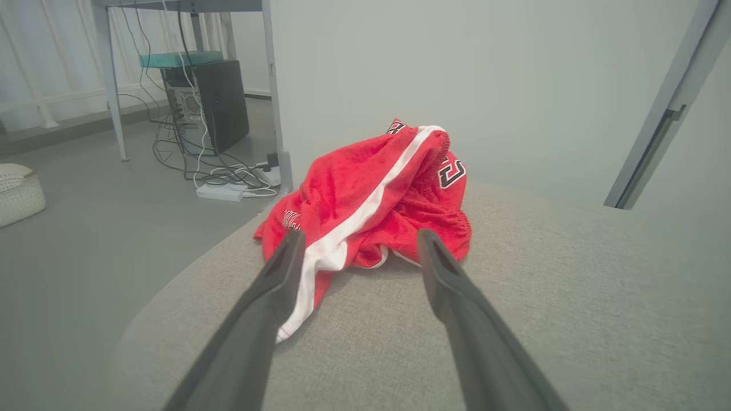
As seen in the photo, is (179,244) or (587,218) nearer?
(587,218)

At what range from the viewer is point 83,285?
816 millimetres

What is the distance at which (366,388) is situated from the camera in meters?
0.192

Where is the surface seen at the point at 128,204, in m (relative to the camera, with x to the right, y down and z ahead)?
(-1.035, -0.068, 1.189)

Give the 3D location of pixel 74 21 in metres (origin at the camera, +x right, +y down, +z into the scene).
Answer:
(-1.702, -1.160, 1.492)

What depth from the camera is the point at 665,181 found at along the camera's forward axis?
0.634 m

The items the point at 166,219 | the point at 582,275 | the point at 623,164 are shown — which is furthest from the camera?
the point at 166,219

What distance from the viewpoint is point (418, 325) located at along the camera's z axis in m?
0.229

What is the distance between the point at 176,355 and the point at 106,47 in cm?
167.1

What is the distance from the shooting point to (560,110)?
2.105ft

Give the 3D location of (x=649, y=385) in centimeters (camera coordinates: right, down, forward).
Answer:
(20.0, 11.7, 18.6)

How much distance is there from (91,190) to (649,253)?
192.1cm

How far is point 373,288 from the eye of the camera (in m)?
0.261

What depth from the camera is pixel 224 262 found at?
1.013ft

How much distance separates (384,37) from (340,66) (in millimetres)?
146

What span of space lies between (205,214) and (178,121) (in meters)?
0.711

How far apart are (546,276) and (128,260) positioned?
1.158 metres

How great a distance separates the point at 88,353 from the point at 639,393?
1003 mm

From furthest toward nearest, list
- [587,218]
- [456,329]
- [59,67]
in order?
1. [59,67]
2. [587,218]
3. [456,329]

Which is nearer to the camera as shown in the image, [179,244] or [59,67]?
[179,244]

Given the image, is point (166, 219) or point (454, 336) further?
point (166, 219)

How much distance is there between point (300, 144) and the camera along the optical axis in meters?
0.956

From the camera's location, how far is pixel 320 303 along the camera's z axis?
25.0 centimetres
